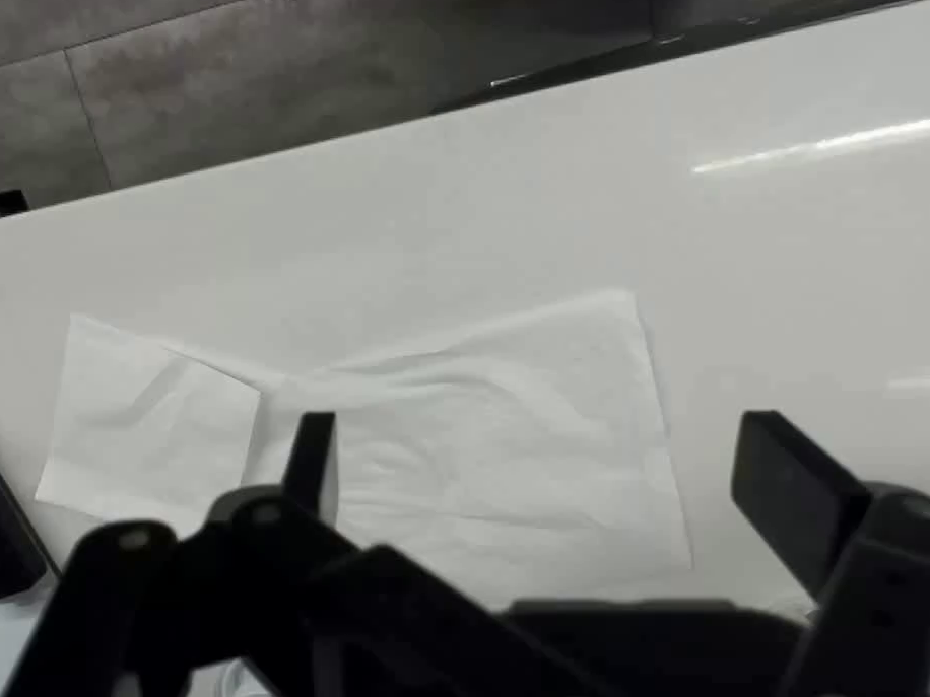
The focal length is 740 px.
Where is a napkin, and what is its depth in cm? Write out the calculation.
Position in the image: (152, 423)
Endpoints: (55, 412), (247, 457)
Size in the image = sqrt((247 - 55)**2 + (457 - 412)**2) = 197 px
Actual size ~ 12.0 cm
Distance from the camera = focal length * actual size / size in the image = 740 * 12.0 / 197 = 45.1 cm
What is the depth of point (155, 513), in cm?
46.5
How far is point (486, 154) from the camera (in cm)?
37.6
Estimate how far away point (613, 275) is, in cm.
38.6
